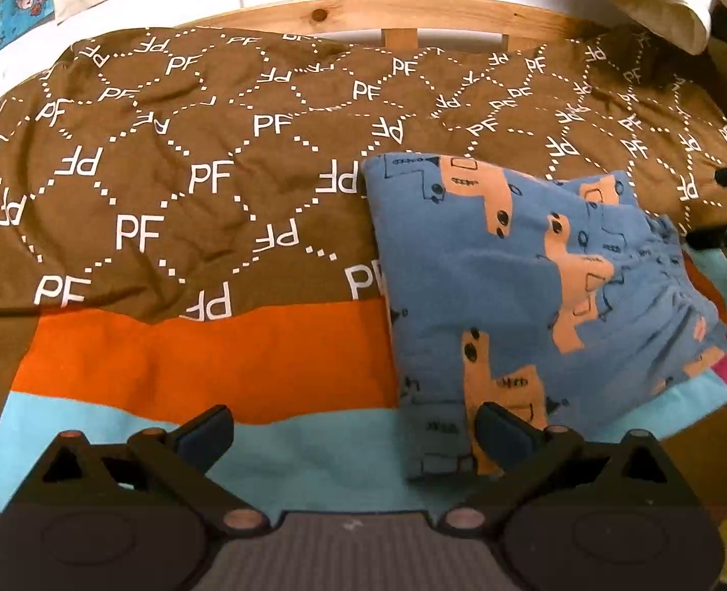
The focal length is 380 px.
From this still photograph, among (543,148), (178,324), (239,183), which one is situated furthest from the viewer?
(543,148)

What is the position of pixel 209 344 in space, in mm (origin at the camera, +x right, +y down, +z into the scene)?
(-83, 26, 192)

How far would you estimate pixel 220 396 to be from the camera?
172mm

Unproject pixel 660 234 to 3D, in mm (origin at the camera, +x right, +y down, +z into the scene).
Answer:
(210, -46, 204)

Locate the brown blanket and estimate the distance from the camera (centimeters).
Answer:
(172, 166), 23.4 centimeters

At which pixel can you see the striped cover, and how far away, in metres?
(208,361), 0.184 metres

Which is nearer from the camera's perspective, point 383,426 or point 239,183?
point 383,426

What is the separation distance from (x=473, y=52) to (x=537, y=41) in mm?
111

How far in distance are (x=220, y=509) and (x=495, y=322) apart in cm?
14.3

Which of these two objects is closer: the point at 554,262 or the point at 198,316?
the point at 554,262

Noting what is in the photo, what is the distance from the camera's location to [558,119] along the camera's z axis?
1.028ft

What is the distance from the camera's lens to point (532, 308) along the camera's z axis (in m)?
0.175

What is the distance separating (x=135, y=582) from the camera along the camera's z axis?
35 mm

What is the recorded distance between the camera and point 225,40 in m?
0.317

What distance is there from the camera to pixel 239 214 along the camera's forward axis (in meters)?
0.252

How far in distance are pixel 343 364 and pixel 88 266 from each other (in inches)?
6.27

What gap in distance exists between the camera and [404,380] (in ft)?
0.538

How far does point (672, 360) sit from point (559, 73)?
42.8 centimetres

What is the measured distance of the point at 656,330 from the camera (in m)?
0.166
